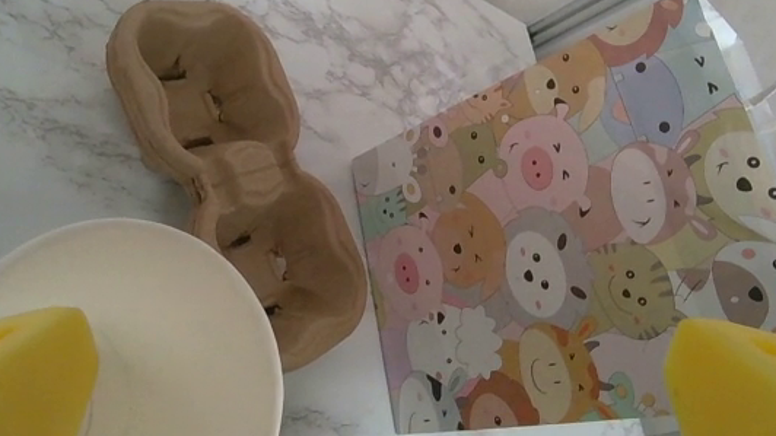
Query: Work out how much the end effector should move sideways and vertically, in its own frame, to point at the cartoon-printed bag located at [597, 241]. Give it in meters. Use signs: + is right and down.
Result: [0.119, 0.120]
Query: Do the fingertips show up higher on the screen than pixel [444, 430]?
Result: yes
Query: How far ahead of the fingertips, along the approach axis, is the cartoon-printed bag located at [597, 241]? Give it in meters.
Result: 0.188
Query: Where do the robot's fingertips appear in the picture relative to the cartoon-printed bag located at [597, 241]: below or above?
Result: below
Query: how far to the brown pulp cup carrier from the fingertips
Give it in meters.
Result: 0.230
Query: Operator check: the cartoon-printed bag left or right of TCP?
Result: right
